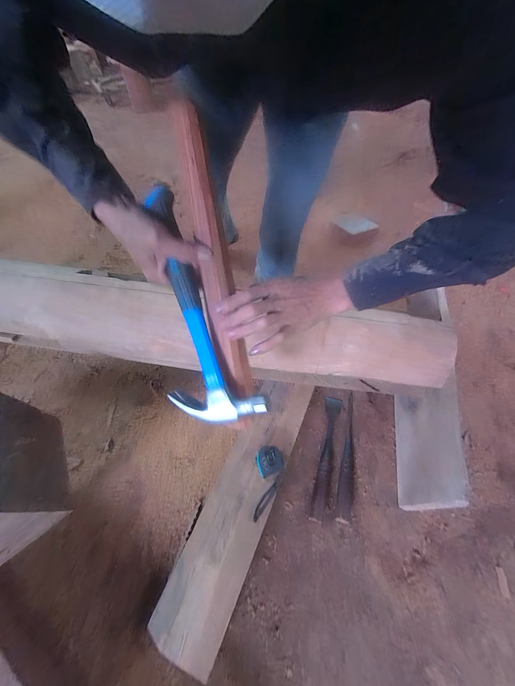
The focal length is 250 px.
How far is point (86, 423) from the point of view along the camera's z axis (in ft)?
2.617

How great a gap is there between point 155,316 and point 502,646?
1065 mm

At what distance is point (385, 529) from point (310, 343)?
1.752ft

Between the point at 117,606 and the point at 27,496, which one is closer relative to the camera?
the point at 27,496

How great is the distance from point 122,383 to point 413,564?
984 mm

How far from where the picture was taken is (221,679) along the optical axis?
50.7 cm

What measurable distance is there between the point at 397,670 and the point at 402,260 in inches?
32.41

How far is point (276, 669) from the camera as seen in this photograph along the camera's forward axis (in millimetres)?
514

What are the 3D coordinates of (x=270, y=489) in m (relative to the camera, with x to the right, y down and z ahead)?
(0.032, 0.353, 0.593)

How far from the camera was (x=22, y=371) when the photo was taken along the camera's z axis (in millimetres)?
908

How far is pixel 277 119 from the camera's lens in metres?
0.485

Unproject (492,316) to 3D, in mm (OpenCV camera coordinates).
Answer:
(988, -112, 1038)

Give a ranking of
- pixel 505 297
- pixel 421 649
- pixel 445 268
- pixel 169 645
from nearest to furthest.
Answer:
1. pixel 445 268
2. pixel 169 645
3. pixel 421 649
4. pixel 505 297

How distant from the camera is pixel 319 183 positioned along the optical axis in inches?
20.49

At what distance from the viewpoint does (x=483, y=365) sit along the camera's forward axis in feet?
2.977

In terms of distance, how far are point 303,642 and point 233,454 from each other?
41.0 centimetres

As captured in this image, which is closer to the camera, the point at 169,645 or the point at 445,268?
the point at 445,268

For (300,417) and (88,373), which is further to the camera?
(88,373)

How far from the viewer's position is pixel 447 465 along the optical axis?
49.6 centimetres

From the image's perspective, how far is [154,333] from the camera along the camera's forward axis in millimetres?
605

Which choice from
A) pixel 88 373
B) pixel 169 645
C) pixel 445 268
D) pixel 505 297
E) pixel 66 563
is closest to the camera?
pixel 445 268

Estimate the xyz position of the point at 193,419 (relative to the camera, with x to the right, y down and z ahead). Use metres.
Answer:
(-0.206, 0.249, 0.796)

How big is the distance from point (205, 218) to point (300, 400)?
0.548m
